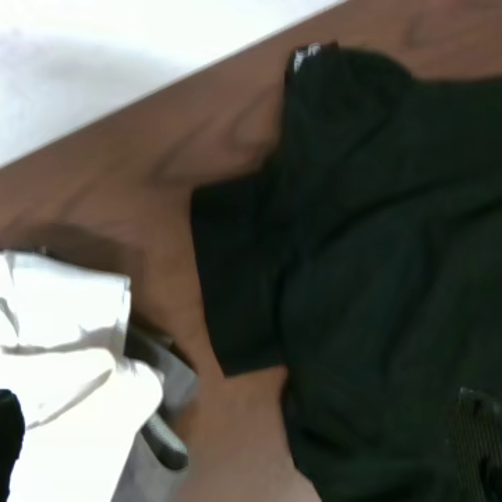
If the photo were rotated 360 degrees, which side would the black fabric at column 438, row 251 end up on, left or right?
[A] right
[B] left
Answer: A
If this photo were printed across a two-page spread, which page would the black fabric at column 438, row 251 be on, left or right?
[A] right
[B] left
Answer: A
